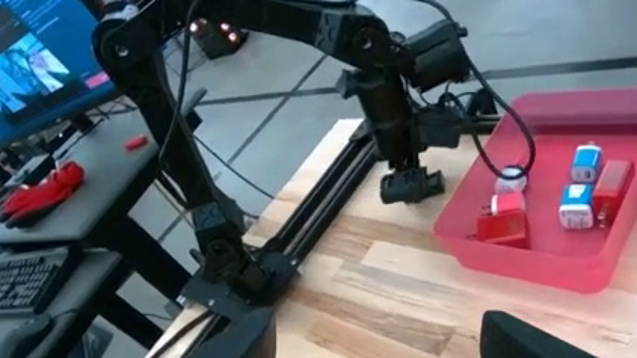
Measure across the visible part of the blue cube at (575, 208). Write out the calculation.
Actual span ≈ 4.9 cm
Opposite edges: (575, 185), (575, 228)
Span in the image = 228 - 185 = 43 px
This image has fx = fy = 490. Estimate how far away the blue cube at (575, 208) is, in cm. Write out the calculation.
Depth = focal length × actual span / span in the image = 490 × 4.9 / 43 = 55.8 cm
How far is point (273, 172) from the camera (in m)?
3.096
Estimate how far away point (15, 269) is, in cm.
110.6
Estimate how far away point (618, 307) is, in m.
0.472
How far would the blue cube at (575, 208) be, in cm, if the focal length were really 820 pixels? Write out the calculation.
Depth = focal length × actual span / span in the image = 820 × 4.9 / 43 = 93.4 cm
